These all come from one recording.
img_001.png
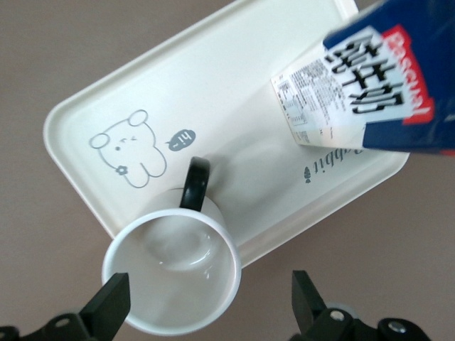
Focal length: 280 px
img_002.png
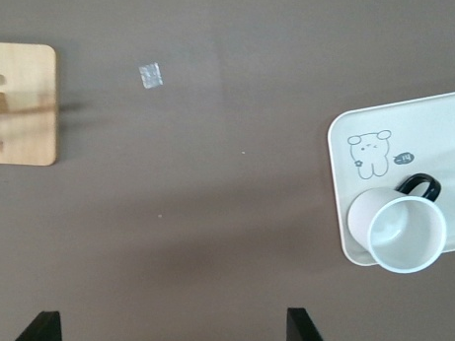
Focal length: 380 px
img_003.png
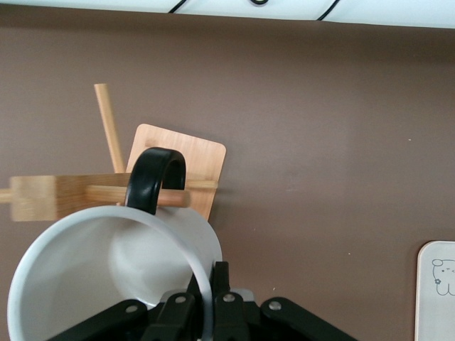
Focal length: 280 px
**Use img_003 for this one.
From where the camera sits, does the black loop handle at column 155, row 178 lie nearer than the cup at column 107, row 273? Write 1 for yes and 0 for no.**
1

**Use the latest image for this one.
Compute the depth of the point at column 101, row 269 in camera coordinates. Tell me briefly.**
Roughly 17.2 cm from the viewpoint.

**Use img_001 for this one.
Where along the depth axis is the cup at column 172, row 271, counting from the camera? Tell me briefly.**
Estimated at 26.6 cm.

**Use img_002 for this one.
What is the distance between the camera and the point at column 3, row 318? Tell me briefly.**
About 53.5 cm from the camera.

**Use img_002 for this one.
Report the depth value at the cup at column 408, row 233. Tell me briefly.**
That's 55.5 cm.

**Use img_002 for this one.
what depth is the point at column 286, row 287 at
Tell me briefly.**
Around 55.9 cm.

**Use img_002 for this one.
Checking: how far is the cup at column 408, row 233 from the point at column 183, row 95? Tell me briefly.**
I get 36.8 cm.

